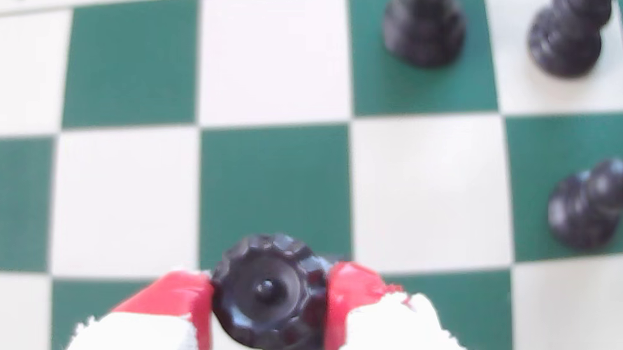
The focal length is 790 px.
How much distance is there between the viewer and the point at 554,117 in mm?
185

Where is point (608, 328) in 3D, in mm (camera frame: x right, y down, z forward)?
(71, 37, 170)

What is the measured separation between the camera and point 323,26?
0.644 feet

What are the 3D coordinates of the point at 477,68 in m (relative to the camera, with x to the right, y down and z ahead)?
(0.041, -0.026, 0.190)

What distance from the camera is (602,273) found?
0.174 m

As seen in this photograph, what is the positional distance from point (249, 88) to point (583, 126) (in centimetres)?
8.4

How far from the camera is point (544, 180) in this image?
0.181 m

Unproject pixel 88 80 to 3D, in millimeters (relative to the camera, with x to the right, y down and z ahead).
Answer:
(-57, -24, 196)

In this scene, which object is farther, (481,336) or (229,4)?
(229,4)

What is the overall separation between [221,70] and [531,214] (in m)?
0.084

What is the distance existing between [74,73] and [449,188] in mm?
100

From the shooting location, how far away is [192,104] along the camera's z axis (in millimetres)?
193

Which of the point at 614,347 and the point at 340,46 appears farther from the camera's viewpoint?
the point at 340,46

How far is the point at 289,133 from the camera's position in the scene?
189 millimetres

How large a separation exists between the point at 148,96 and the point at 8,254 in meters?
0.054

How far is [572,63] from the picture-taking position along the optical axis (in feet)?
0.600

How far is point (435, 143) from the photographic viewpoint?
186mm

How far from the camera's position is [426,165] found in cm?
18.4

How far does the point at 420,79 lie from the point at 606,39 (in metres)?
0.053

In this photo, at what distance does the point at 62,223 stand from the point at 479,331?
0.103 metres
